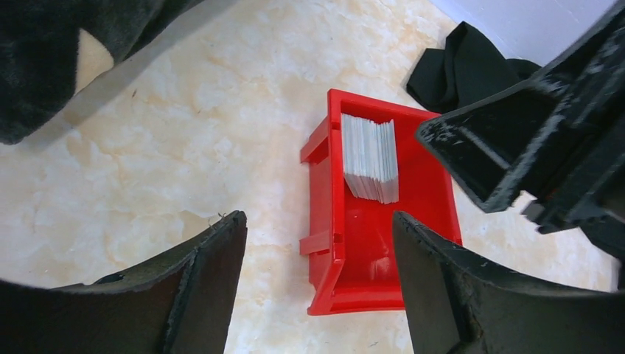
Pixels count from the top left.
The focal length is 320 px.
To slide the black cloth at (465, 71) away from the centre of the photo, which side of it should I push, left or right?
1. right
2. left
2
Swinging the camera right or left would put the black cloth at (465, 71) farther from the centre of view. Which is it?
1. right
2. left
2
